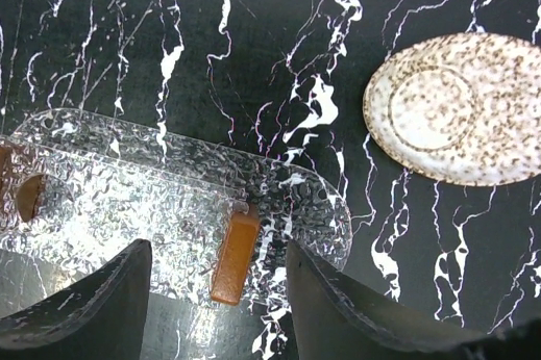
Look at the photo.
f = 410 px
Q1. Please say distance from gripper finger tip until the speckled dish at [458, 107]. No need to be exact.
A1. 26 centimeters

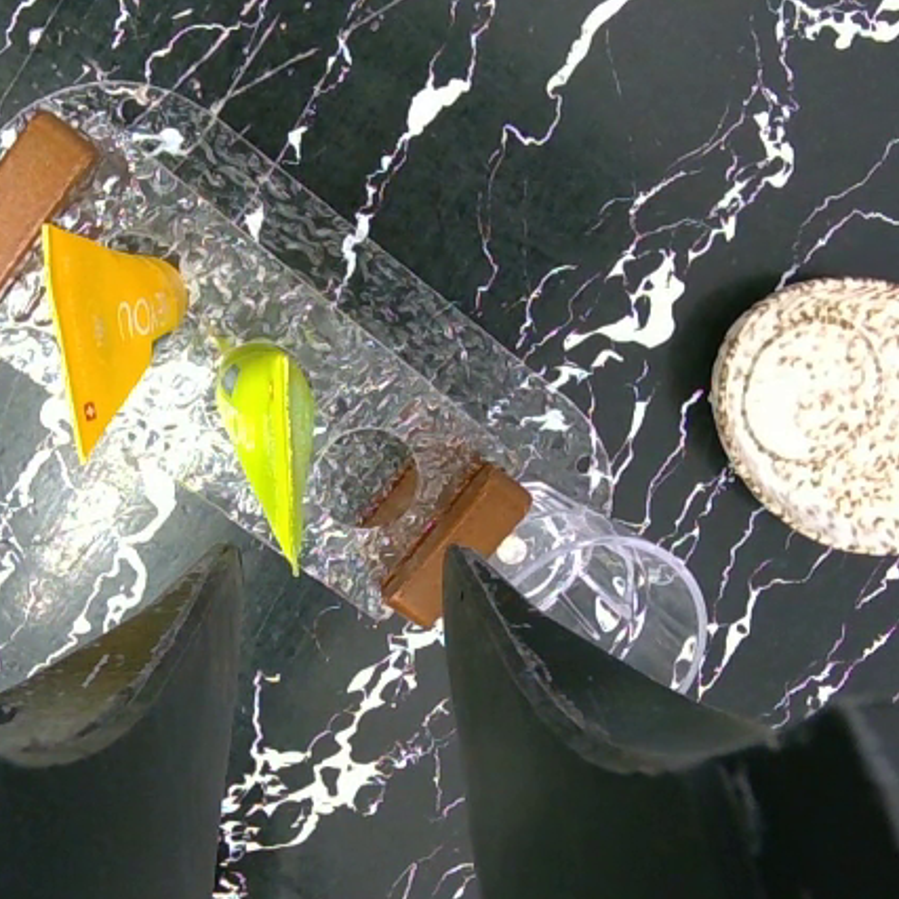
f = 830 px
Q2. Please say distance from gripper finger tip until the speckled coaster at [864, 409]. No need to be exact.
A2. 32 centimeters

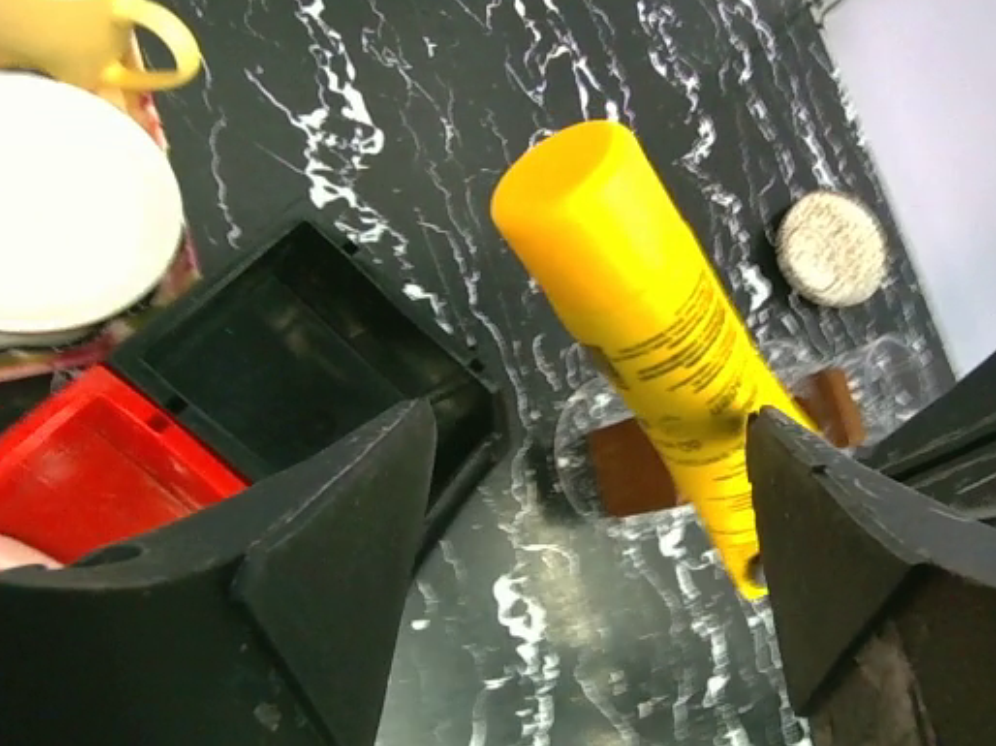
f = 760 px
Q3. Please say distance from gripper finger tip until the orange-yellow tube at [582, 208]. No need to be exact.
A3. 5 centimeters

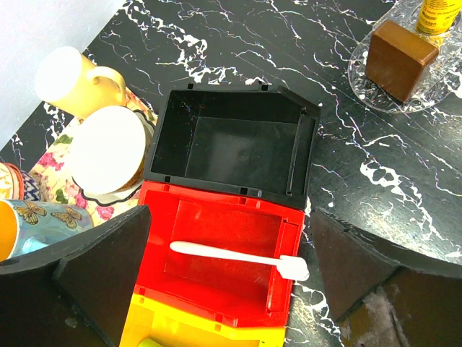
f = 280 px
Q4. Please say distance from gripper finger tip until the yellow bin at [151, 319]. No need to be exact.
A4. 28 centimeters

